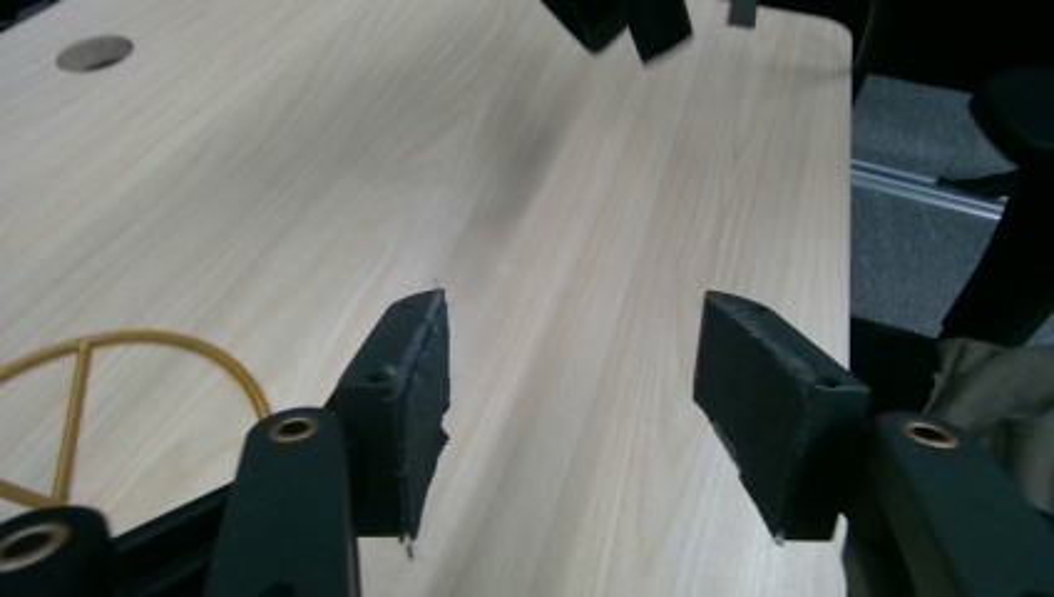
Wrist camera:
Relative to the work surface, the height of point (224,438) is zero centimetres.
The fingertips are twelve centimetres off the work surface.
